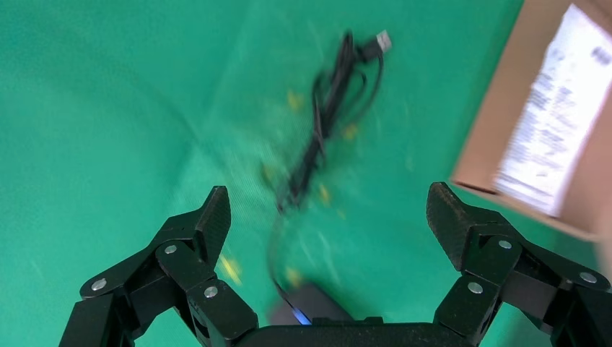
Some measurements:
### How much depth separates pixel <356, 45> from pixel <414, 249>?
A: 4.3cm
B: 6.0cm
B

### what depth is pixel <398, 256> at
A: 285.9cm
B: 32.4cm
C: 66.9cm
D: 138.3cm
B

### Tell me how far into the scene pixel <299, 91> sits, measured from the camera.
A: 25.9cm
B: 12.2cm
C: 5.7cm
A

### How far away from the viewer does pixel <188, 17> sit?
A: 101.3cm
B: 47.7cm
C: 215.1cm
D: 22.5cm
D

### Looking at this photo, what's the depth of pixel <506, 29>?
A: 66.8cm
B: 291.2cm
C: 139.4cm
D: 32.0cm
D

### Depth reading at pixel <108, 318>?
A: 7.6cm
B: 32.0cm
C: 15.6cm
A

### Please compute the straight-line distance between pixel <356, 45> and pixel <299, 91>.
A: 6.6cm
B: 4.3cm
A

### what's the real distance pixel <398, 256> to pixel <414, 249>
2.1cm

